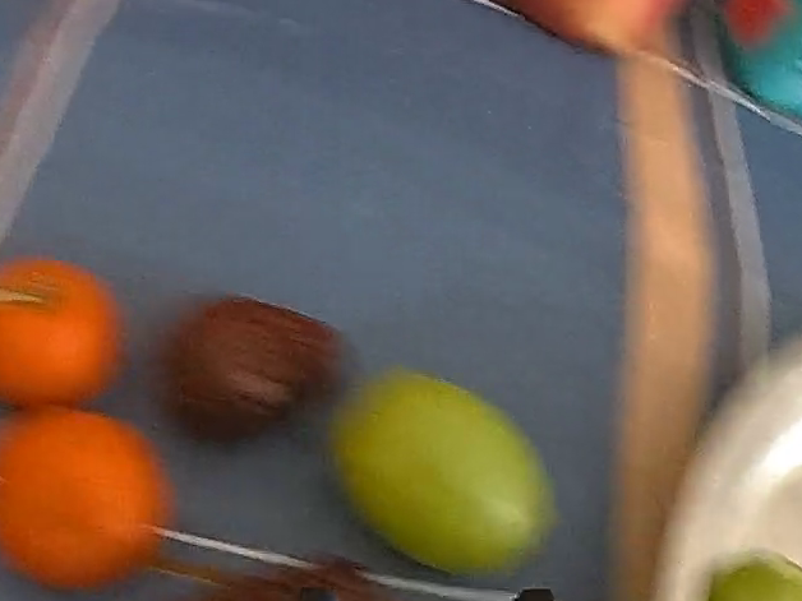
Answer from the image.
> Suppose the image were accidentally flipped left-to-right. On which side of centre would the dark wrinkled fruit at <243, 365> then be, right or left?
Right
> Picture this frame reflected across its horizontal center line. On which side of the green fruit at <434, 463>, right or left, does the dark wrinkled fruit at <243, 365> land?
Left
